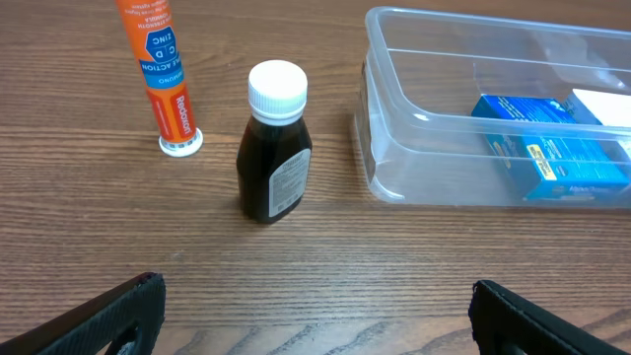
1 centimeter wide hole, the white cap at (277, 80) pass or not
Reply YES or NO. NO.
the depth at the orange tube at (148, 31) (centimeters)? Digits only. 17.9
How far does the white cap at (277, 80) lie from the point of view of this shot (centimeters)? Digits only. 15.7
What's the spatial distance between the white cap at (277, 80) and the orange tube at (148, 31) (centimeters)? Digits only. 8.6
